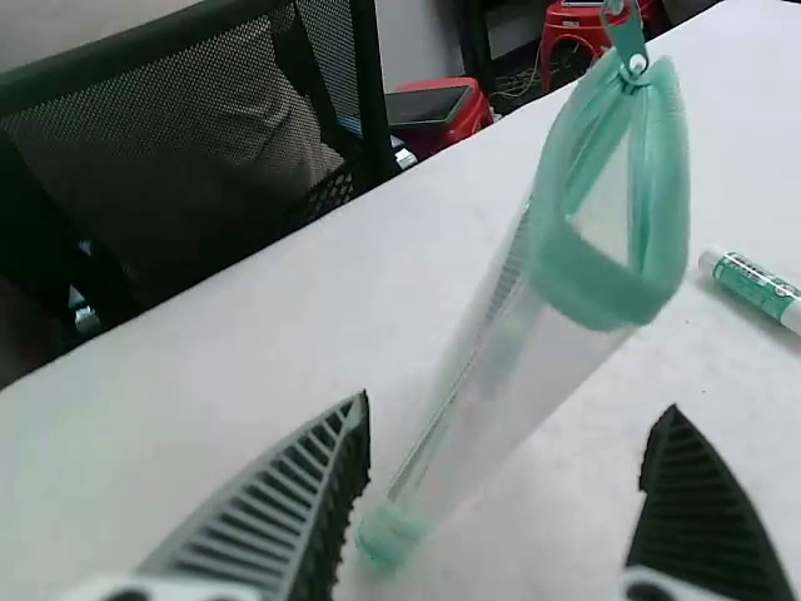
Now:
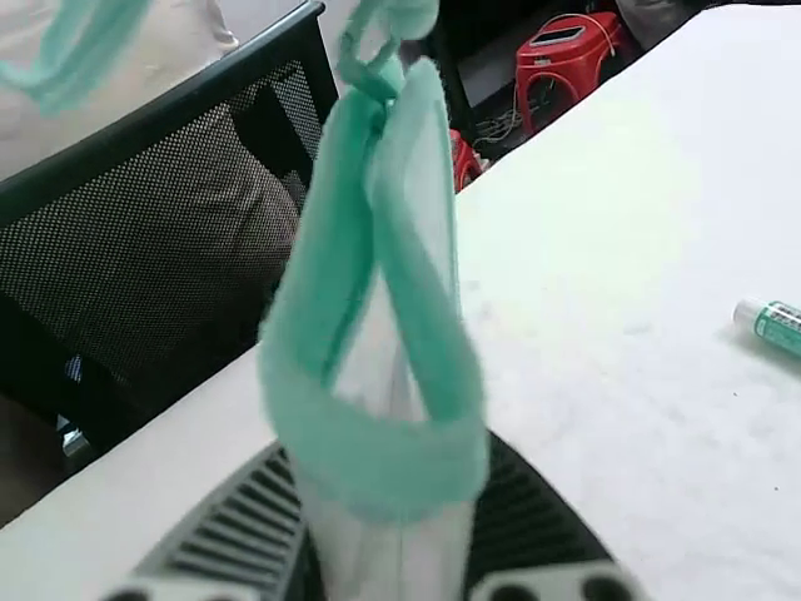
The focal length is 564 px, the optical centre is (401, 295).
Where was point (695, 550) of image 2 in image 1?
[631, 430]
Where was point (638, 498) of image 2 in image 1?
[593, 391]
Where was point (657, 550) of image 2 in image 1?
[602, 428]
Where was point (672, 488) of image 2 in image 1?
[622, 386]
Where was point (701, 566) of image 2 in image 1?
[634, 441]
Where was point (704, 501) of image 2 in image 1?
[645, 397]
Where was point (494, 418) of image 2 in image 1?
hidden
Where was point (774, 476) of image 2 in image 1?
[704, 383]
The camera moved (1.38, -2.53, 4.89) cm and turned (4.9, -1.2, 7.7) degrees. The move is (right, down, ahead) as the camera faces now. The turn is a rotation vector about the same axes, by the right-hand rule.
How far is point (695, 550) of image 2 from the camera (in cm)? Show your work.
Same point in image 1: (631, 430)
Lens distortion: small
Corrected for the turn = (631, 430) rotated by (-4.9, 1.2, -7.7) degrees = (670, 449)
Shift in y = 449 - 550 = -101 px
Pixels from centre = 449 - 295 = 154 px
Depth = (focal length * move down - pixels from centre * move ahead) / shift = (564 * (-2.53) - 154 * 4.89) / (-101) = (-1426.92 - 753.06) / (-101) = -2179.98 / (-101) = 21.6 cm
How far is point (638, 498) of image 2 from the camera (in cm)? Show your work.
Same point in image 1: (593, 391)
Lens distortion: small
Corrected for the turn = (593, 391) rotated by (-4.9, 1.2, -7.7) degrees = (624, 414)
Shift in y = 414 - 498 = -84 px
Pixels from centre = 414 - 295 = 119 px
Depth = (focal length * move down - pixels from centre * move ahead) / shift = (564 * (-2.53) - 119 * 4.89) / (-84) = (-1426.92 - 581.91) / (-84) = -2008.83 / (-84) = 23.9 cm
